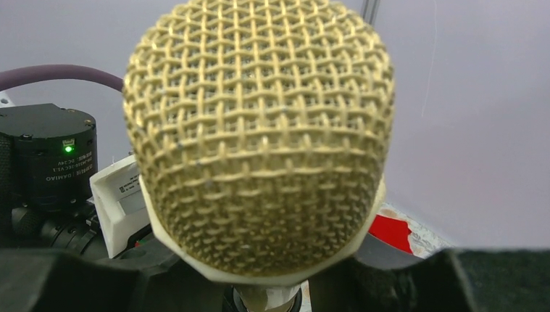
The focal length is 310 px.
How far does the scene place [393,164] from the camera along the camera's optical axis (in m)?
0.813

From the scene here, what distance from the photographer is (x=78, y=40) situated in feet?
1.816

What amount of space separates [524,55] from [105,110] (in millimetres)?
787

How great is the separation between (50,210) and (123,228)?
0.225ft

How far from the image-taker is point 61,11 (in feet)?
1.728

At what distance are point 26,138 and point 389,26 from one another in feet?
2.669

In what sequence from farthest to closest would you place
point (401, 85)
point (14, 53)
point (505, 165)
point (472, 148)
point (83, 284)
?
point (401, 85), point (472, 148), point (505, 165), point (14, 53), point (83, 284)

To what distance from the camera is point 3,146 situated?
0.176 metres

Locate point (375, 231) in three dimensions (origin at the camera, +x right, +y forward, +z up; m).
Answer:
(0.202, 0.635, -0.153)

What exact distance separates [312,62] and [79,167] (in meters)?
0.197

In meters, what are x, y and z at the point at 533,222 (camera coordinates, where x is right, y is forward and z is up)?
(0.465, 0.568, -0.119)

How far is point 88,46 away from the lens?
564 millimetres

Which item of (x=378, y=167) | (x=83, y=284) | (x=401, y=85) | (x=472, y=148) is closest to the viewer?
(x=83, y=284)

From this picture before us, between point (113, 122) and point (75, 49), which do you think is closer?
point (75, 49)

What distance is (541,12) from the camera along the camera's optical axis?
1.758 feet

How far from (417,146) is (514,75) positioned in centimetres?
23.5

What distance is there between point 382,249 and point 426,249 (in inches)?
25.94

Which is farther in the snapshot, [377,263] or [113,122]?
[113,122]

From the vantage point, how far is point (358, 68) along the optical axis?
5.8 centimetres

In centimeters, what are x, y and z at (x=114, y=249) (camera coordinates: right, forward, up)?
(-8.9, 17.0, -5.2)

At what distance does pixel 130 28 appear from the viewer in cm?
58.6

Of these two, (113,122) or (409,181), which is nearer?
(113,122)

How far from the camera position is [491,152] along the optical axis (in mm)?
616
